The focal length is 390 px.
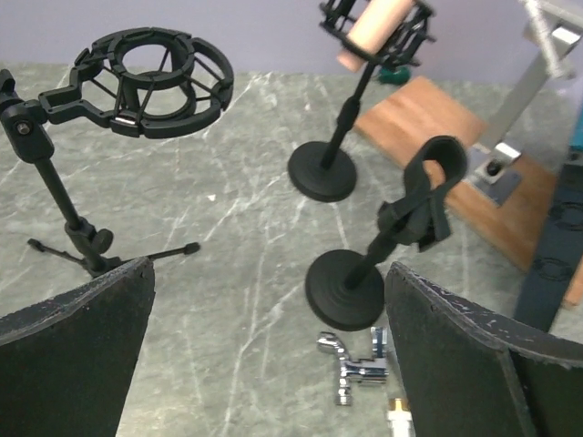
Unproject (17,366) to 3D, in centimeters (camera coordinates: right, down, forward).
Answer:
(-5.0, 2.7, 7.1)

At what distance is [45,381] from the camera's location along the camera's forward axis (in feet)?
0.259

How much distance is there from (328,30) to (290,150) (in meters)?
0.293

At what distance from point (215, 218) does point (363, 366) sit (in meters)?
0.266

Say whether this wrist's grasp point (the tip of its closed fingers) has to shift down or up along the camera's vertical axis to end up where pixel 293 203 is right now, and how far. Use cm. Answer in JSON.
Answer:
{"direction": "up", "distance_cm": 4.0}

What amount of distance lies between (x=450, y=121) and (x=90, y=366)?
74.4 centimetres

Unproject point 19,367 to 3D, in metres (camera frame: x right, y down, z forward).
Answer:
(-0.051, 0.028, 0.071)

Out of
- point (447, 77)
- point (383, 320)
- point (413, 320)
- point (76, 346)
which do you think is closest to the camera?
point (76, 346)

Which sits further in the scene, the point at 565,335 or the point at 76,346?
the point at 565,335

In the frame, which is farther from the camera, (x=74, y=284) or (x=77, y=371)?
(x=74, y=284)

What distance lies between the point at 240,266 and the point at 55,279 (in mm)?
218

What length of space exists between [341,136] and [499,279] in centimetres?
31.6

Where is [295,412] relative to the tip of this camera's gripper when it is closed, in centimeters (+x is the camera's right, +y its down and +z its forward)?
(1.3, 19.6, 28.2)

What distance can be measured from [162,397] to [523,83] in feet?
1.984

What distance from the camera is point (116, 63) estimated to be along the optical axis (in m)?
0.235

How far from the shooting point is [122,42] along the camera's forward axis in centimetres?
24.7

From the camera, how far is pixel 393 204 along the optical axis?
0.311 metres

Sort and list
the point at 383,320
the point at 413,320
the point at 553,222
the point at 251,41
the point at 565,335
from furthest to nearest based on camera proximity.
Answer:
the point at 251,41 → the point at 565,335 → the point at 383,320 → the point at 553,222 → the point at 413,320

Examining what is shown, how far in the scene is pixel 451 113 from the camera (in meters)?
0.737

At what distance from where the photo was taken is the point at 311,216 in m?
0.570

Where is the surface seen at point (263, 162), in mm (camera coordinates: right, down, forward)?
(-43, -86, 603)

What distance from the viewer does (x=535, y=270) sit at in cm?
44.4

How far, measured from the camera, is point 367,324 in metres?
0.492

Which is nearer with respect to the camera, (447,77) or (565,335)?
(565,335)

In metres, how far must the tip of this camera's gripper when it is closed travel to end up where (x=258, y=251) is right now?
0.378

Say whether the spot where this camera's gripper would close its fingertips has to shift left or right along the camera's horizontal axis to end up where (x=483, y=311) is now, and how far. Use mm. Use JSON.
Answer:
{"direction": "right", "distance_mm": 55}

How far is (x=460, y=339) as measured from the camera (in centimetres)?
8.7
